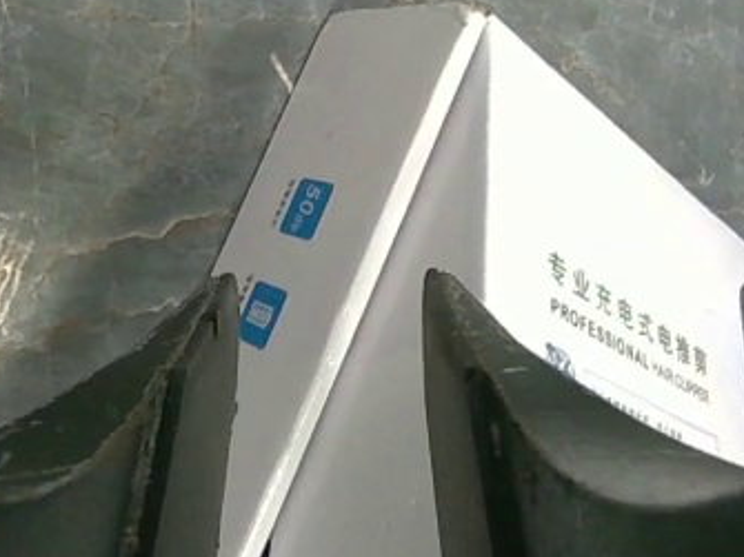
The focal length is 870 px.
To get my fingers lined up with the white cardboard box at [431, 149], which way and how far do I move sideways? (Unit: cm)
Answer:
Right 2.4cm
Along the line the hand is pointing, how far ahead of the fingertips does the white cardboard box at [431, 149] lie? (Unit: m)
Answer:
Around 0.056m
